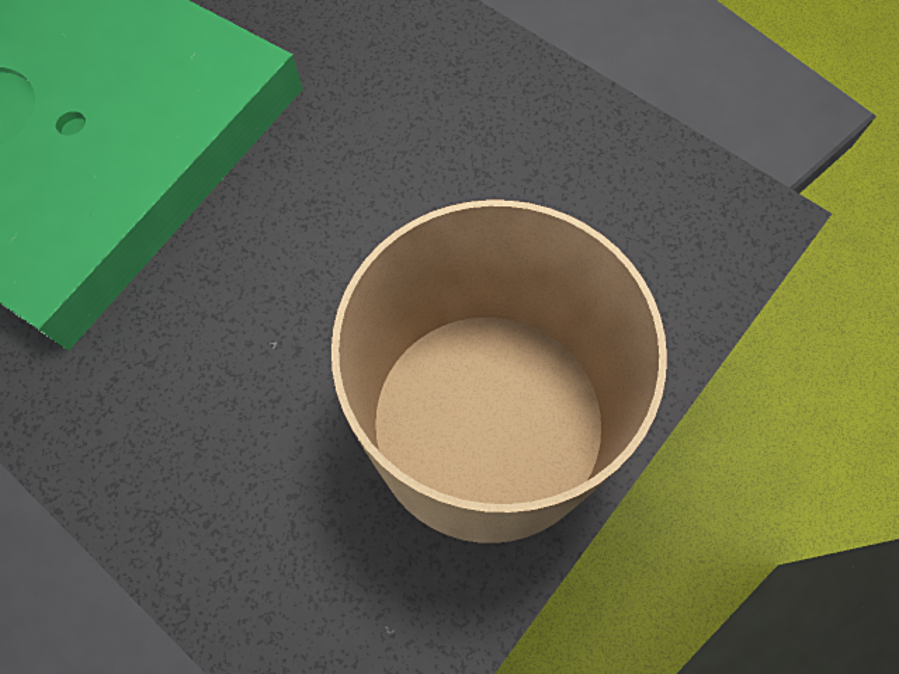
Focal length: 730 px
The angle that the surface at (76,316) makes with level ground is 90 degrees.
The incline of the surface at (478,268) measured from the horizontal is 89 degrees.
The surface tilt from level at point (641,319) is 89 degrees.
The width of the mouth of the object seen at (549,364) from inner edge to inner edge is 0.100 m.
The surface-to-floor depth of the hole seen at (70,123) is 0.005 m.
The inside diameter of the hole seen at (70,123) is 0.014 m.
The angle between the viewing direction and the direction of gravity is 22 degrees.
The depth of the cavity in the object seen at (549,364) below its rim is 0.090 m.
